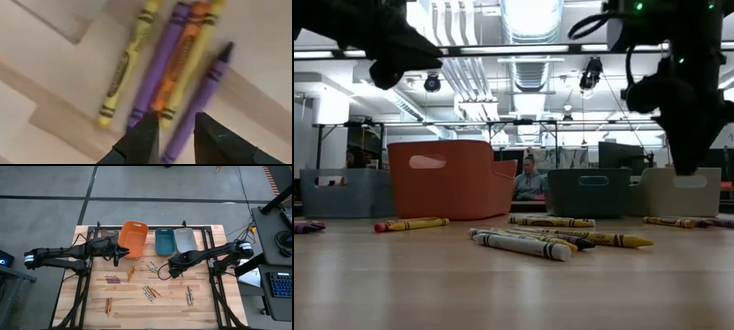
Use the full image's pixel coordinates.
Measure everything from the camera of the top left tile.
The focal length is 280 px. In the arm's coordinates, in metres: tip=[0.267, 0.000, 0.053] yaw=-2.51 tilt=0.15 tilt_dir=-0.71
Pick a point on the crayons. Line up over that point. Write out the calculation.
Crayons: pixel (169, 65)
Going straight down, the gripper lands at: (176, 92)
Offset right in the picture ≈ -0.005 m
Offset up in the picture ≈ 0.016 m
Picture right, in the arm's axes = (cos(yaw), sin(yaw)) = (cos(-2.51), sin(-2.51)) = (-0.807, -0.590)
Picture up, in the arm's axes = (-sin(yaw), cos(yaw)) = (0.590, -0.807)
Move = offset right × picture right + offset up × picture up = -0.005 × (-0.807, -0.590) + 0.016 × (0.590, -0.807) = (0.013, -0.010) m
Goal = tip + move = (0.267, 0.000) + (0.013, -0.010) = (0.280, -0.010) m
Distance to move = √(0.013² + (-0.010)²) = 0.016 m
Lined up before the move (within 0.02 m)? 0.016 < 0.02, so yes
